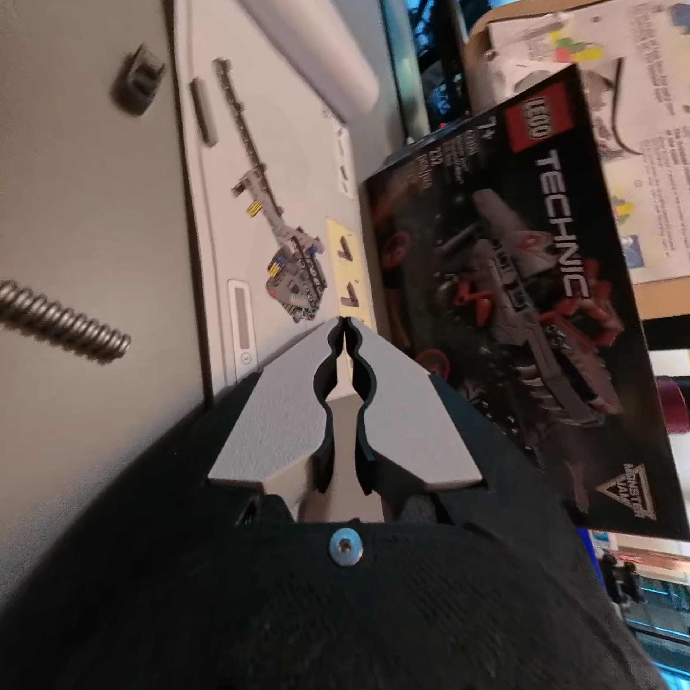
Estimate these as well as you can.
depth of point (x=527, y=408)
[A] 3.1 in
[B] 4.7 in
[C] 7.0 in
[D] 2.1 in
C
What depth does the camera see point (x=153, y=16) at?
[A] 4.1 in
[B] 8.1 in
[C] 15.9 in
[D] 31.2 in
A
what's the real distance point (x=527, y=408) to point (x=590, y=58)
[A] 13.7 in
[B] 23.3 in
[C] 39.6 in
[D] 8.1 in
A
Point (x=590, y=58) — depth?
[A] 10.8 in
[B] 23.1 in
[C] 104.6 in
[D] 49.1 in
A
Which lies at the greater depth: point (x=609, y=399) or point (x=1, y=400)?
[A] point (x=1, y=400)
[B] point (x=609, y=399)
B
